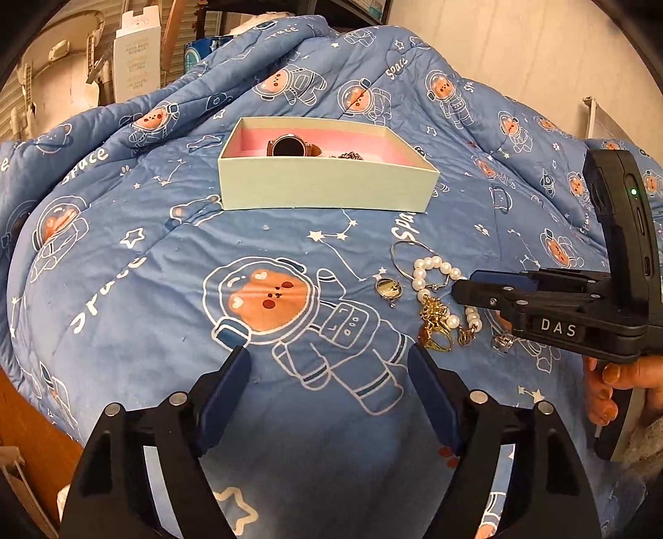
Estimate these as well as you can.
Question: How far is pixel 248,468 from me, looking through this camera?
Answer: Maybe 3.2 in.

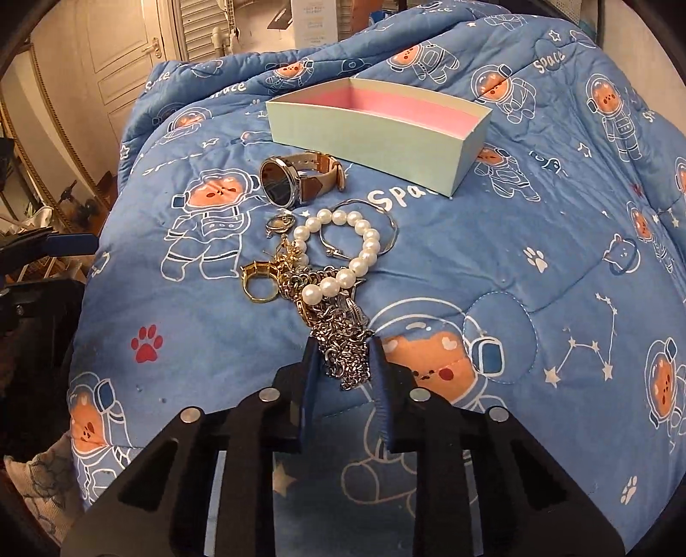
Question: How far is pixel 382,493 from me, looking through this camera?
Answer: Maybe 3.0 in.

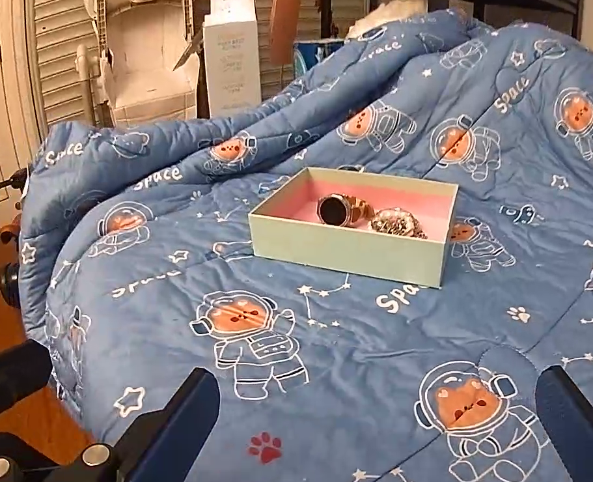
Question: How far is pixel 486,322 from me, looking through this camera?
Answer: Maybe 12.1 in.

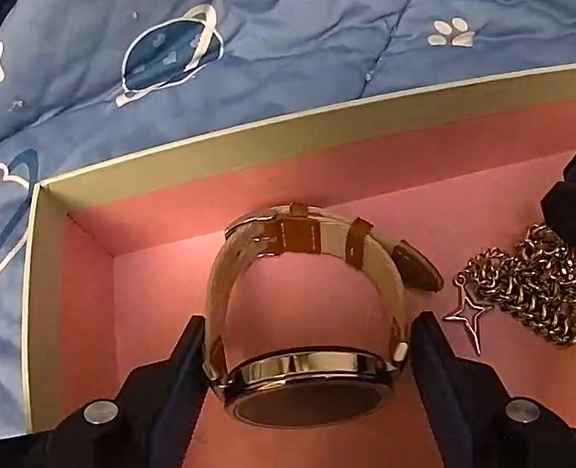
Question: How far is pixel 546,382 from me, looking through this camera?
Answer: Maybe 4.6 in.

